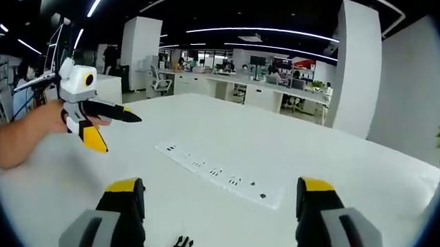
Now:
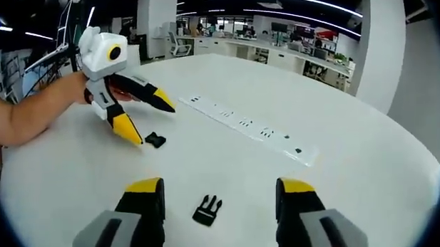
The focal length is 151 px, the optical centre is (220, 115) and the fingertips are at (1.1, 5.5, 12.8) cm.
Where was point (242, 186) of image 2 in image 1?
[211, 230]
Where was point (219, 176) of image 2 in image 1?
[191, 221]
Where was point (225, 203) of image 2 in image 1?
[196, 243]
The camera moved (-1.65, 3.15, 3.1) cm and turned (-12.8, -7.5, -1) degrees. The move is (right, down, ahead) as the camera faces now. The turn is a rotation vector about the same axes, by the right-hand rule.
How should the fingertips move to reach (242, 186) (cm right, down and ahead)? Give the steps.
Match in image 1: (211, 230)
Lens distortion: too large to triangulate
Depth by eye ≈ 15.1 cm
Right of the camera ≈ 2.5 cm
Down from the camera ≈ 7.8 cm
Offset = (right, down, depth) − fingertips = (2.5, 7.8, 15.1) − (1.1, 5.5, 12.8) = (1.4, 2.3, 2.3) cm
Between the fingers? no
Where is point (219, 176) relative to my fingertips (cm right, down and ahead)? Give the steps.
Match in image 1: (191, 221)
Lens distortion: too large to triangulate
Depth by eye ≈ 16.2 cm
Right of the camera ≈ -0.1 cm
Down from the camera ≈ 7.0 cm
Offset = (right, down, depth) − fingertips = (-0.1, 7.0, 16.2) − (1.1, 5.5, 12.8) = (-1.2, 1.5, 3.4) cm
Between the fingers? no
